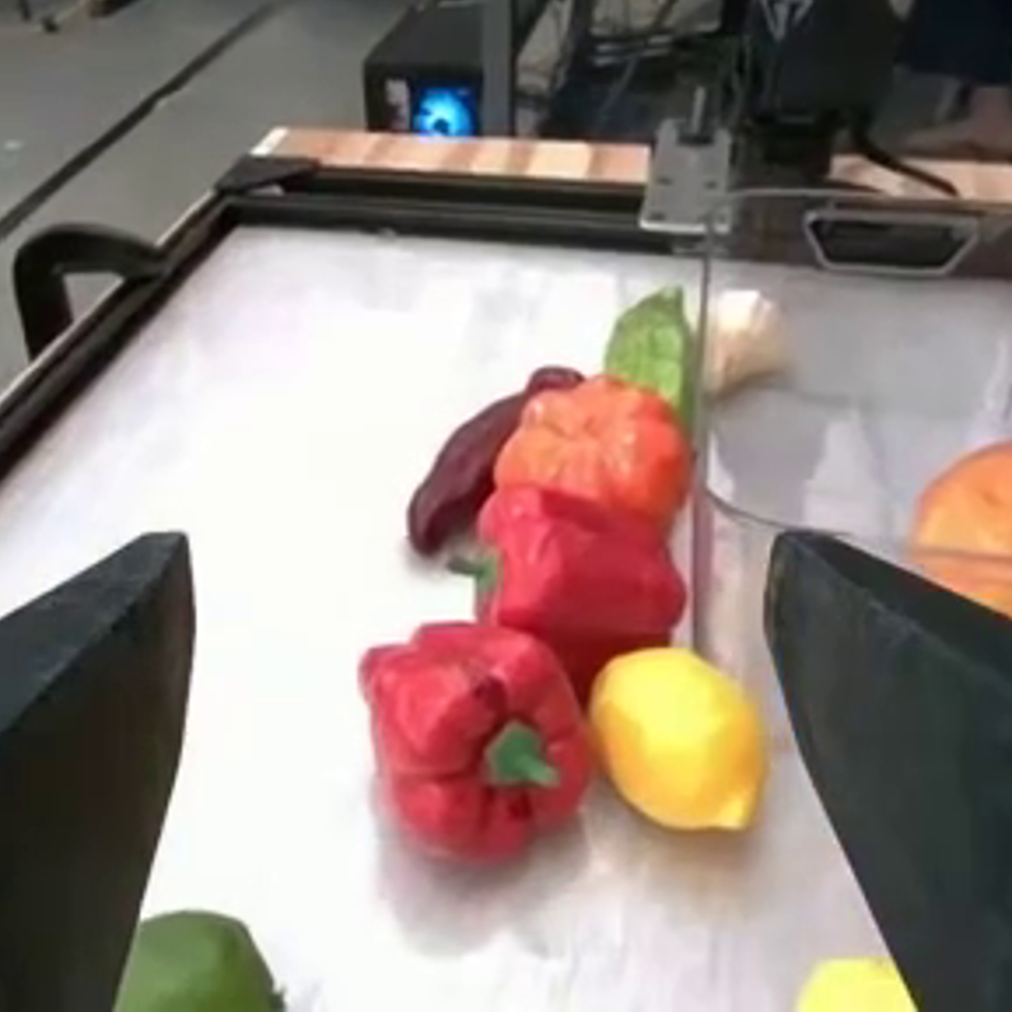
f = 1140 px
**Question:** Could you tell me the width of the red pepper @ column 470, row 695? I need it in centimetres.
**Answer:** Maybe 6.4 cm.

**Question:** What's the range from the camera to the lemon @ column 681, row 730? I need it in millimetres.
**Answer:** It's roughly 355 mm from the lens.

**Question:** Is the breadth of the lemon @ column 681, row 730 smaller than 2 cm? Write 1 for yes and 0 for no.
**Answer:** 0

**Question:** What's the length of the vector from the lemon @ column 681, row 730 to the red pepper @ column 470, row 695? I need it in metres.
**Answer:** I get 0.069 m.

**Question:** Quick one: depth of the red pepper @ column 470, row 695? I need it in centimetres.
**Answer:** About 34.5 cm from the camera.

